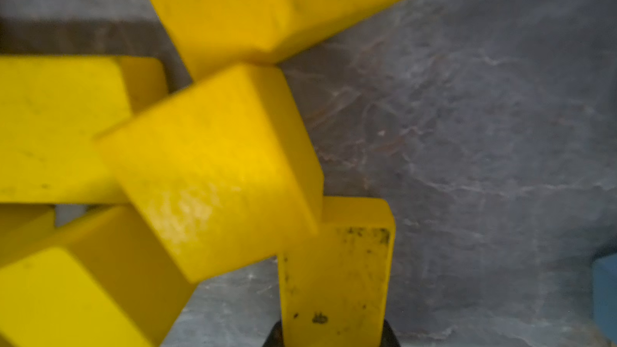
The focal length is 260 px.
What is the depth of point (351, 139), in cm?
7.0
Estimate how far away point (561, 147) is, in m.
0.07
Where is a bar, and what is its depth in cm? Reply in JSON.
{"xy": [335, 278], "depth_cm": 7.2}
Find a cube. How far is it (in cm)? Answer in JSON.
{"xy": [211, 175], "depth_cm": 4.3}
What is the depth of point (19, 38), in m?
0.06
